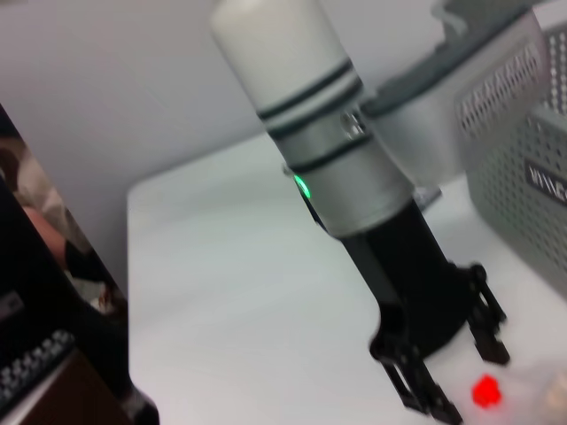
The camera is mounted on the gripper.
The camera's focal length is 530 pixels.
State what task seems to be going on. The robot arm appears to be reaching to pick up a small object from the table.
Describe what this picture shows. A white and grey robot arm with a black two-fingered gripper reaches down over a white table, with a small red object near its fingers and grey containers to the right.
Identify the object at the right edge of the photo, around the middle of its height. It is a grey perforated container with dark lettering on its side.
Distance of the red block at pixel (485, 390) from the lens? Report lengths in inches. A rough figure will do. Just the number. 14
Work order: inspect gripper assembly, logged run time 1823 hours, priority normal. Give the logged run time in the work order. 1823 hours
